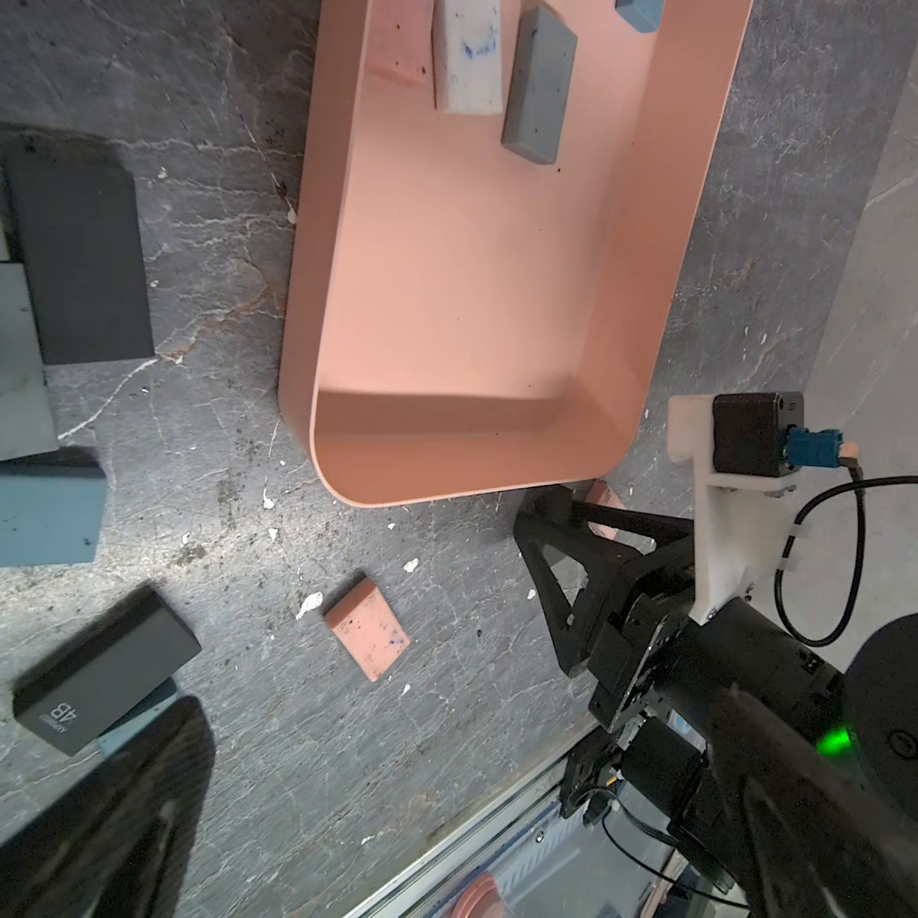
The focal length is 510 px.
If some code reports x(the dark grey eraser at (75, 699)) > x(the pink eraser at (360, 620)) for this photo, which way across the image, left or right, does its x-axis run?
left
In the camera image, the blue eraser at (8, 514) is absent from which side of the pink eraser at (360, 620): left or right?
right
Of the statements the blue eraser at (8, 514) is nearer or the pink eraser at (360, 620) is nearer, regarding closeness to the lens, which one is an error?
the pink eraser is nearer
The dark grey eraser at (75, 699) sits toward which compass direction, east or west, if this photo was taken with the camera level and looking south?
east
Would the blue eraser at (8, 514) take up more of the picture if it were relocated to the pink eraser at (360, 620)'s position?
no
